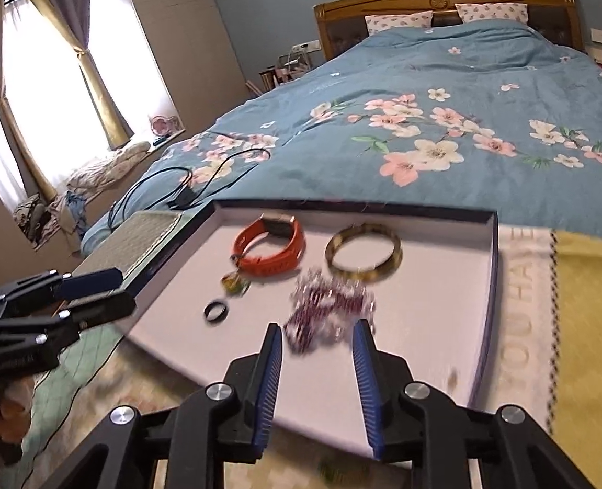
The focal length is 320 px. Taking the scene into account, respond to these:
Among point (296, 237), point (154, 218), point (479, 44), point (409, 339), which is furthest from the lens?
point (479, 44)

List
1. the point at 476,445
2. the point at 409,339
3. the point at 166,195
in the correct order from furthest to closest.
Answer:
the point at 166,195, the point at 409,339, the point at 476,445

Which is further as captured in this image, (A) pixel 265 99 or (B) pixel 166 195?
(A) pixel 265 99

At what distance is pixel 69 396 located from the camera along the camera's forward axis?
0.23m

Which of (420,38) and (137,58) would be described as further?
(137,58)

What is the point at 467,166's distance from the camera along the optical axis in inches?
17.42

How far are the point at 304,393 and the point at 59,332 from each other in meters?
0.15

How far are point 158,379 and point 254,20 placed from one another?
2.87 m

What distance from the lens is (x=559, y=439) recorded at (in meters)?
0.10

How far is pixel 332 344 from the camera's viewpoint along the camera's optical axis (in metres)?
0.21

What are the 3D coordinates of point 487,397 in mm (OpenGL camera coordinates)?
(103, -85, -143)

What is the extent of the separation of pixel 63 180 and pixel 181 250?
7.795 feet

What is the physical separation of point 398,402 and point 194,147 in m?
1.14

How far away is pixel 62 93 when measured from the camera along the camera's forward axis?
1744 millimetres

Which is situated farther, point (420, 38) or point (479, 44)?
point (420, 38)

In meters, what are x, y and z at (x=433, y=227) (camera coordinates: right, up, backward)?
(0.107, 0.014, -0.243)

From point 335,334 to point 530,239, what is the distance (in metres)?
0.17

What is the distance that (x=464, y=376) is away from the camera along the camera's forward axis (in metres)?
0.16

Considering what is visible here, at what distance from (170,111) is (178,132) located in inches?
7.54

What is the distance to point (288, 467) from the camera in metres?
0.15

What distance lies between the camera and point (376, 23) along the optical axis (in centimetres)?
164.9

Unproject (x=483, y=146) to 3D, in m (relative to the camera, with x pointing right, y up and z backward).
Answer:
(0.321, 0.176, -0.485)

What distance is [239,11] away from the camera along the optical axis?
7.310 ft
